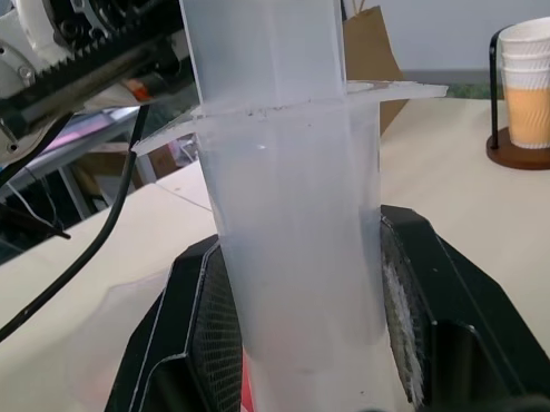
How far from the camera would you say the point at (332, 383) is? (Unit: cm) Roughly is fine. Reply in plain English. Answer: From where the picture was taken, the point at (332, 383) is about 9 centimeters away.
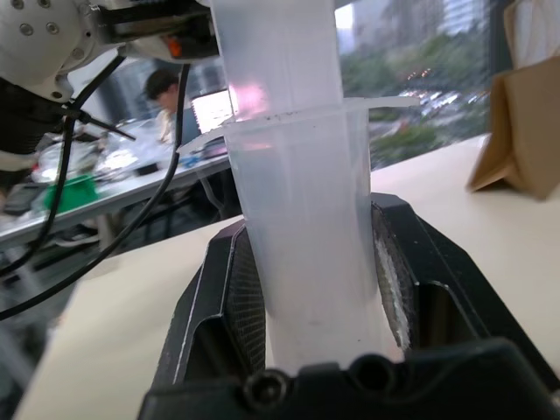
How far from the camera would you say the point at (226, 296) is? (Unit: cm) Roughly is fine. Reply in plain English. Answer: From where the picture was taken, the point at (226, 296) is about 7 centimeters away.
